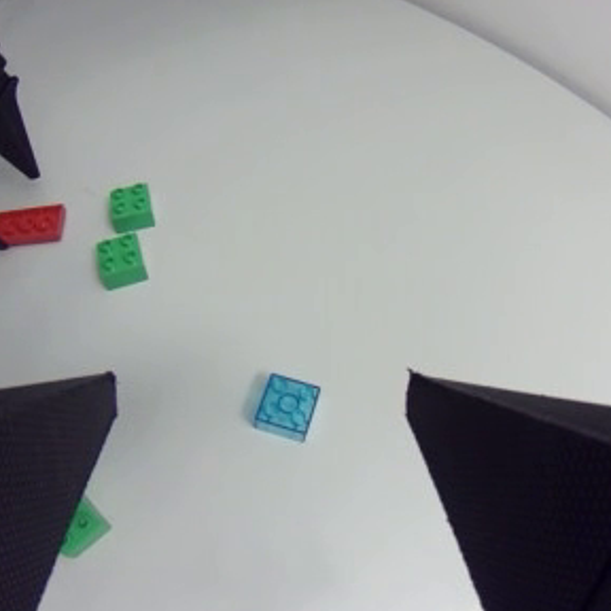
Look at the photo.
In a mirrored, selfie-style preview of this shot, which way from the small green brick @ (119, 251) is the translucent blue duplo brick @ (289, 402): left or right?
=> Left.
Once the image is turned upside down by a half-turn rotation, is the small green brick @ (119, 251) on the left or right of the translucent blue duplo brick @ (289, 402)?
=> Right.
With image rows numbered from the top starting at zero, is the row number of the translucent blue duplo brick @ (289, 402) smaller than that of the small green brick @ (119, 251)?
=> No.
